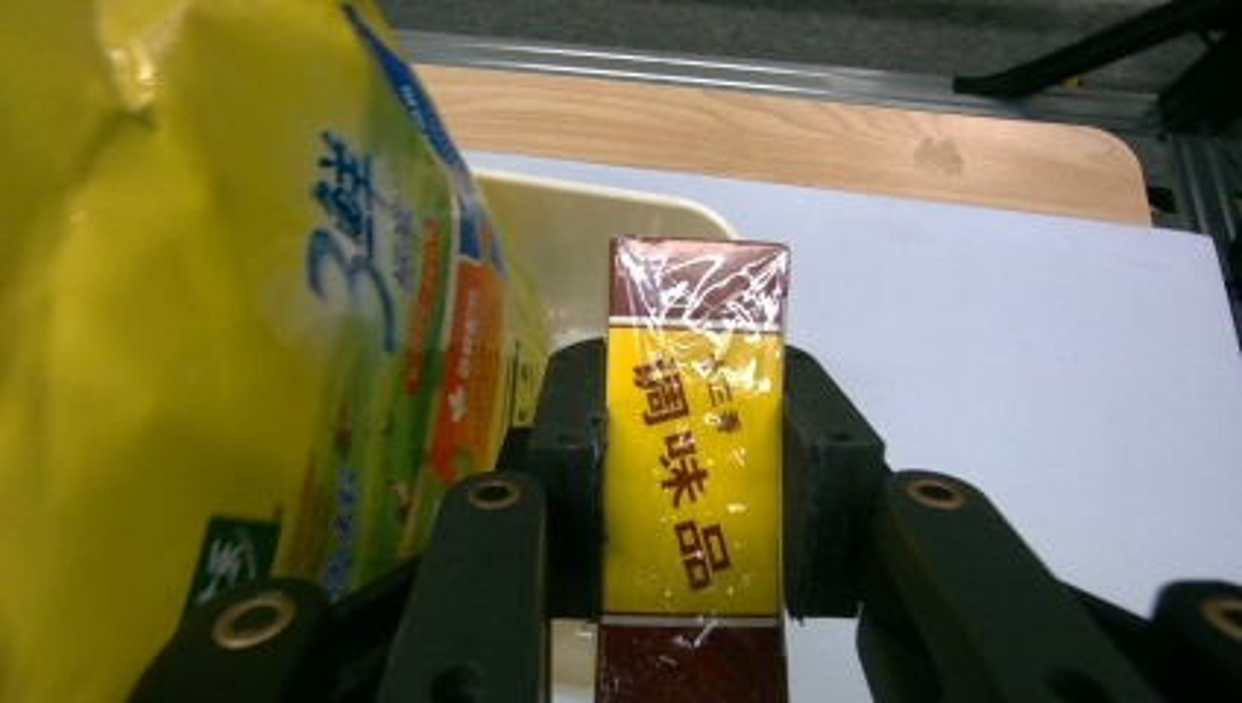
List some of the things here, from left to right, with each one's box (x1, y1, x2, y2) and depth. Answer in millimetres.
1. white paper sheet: [469, 152, 1242, 700], 265 mm
2. white plastic bin: [475, 170, 738, 349], 213 mm

